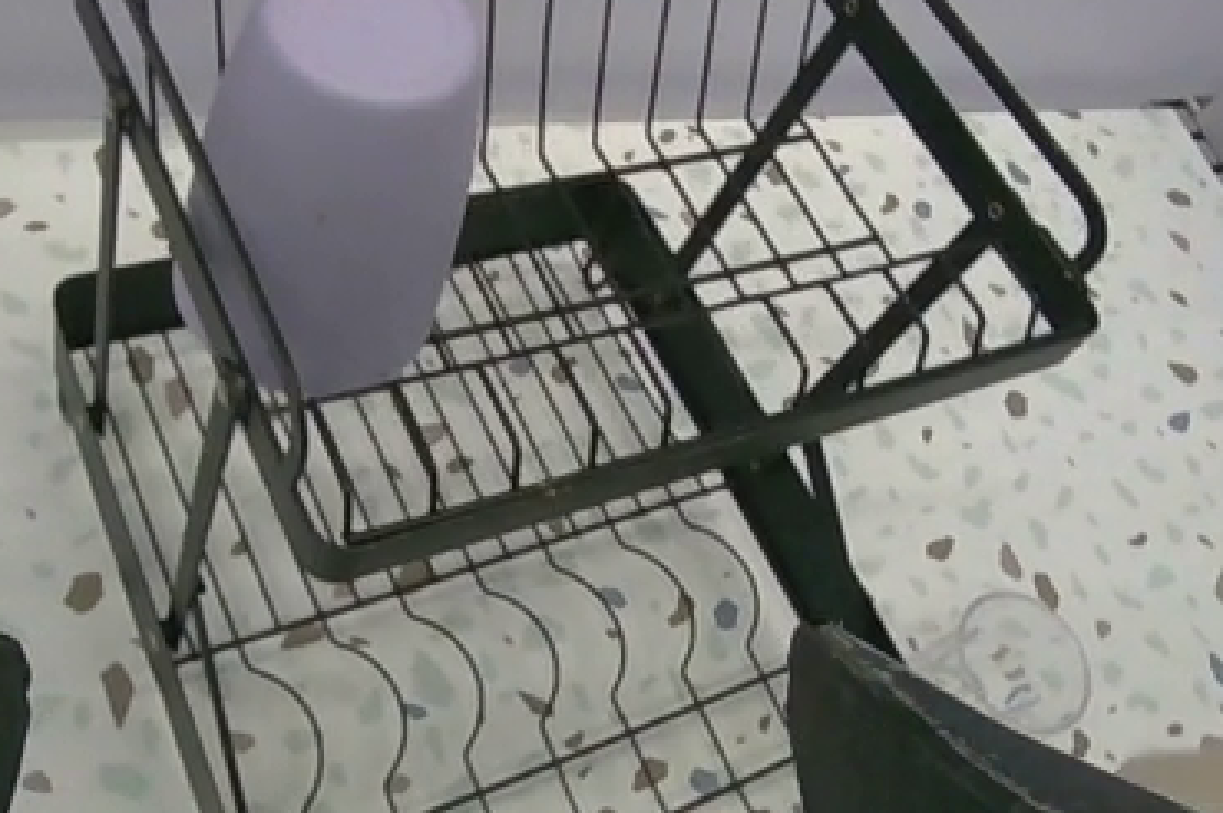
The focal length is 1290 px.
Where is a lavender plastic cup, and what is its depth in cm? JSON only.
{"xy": [345, 114], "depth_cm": 28.9}
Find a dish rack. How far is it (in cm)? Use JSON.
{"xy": [484, 599], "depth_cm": 57.3}
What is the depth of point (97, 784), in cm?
49.4
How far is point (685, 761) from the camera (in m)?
0.560
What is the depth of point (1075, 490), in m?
0.695
